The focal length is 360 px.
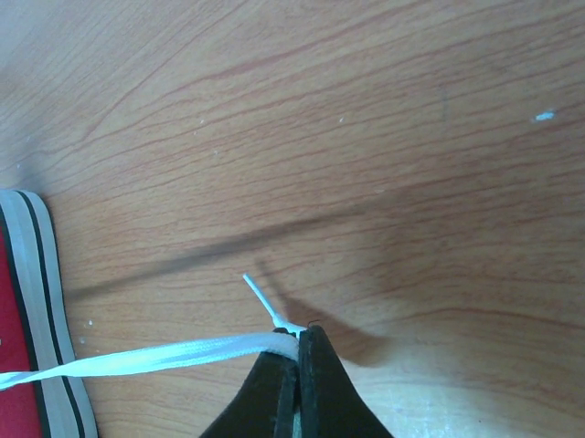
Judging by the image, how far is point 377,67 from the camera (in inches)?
4.50

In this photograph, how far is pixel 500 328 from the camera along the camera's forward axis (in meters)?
0.096

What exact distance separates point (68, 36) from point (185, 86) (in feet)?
0.396

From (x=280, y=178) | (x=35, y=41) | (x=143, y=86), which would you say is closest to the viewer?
(x=280, y=178)

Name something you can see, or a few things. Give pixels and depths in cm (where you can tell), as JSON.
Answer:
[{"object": "shoe", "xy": [41, 301], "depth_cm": 21.1}, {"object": "lace", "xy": [164, 356]}]

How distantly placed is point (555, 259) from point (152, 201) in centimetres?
16.3

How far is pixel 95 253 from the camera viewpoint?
0.676ft

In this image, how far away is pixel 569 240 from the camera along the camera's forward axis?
0.289ft

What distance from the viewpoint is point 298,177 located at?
131 mm

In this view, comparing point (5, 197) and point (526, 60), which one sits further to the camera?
point (5, 197)

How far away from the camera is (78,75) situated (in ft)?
0.706

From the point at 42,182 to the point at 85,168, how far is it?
0.057 metres

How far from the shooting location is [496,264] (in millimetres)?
97

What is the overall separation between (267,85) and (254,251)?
0.065 metres

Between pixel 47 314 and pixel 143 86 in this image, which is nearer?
pixel 143 86

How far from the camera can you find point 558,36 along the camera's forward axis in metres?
0.089

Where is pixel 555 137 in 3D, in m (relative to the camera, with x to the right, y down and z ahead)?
(0.066, -0.020, 0.089)

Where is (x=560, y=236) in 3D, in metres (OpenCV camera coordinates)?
(0.067, 0.005, 0.089)
